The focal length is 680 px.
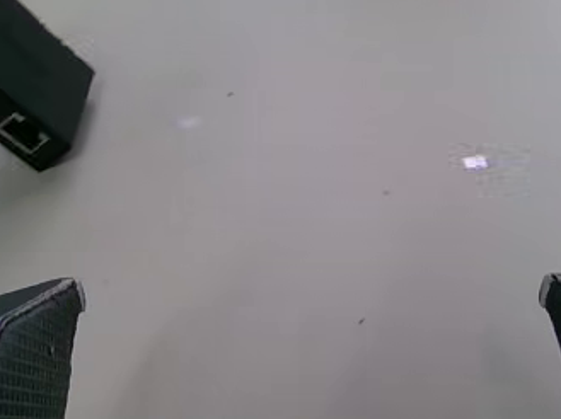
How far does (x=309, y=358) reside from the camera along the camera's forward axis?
0.131 m

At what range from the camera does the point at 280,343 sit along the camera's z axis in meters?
0.135

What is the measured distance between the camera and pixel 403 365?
12.2 centimetres

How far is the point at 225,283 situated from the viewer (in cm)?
15.0

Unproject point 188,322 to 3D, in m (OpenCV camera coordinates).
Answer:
(-0.020, 0.024, 0.143)

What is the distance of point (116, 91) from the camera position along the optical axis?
22.2 cm

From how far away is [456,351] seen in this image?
0.394 ft

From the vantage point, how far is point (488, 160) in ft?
0.532

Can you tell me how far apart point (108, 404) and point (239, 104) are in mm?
103

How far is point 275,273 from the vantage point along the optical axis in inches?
5.88

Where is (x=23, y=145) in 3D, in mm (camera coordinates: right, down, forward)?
(-76, -19, 198)

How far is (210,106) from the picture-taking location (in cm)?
20.4

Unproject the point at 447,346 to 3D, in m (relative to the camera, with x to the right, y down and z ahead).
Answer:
(0.030, 0.025, 0.122)

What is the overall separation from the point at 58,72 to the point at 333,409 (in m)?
0.145

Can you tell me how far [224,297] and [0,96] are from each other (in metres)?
0.093

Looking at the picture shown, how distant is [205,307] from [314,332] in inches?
1.01
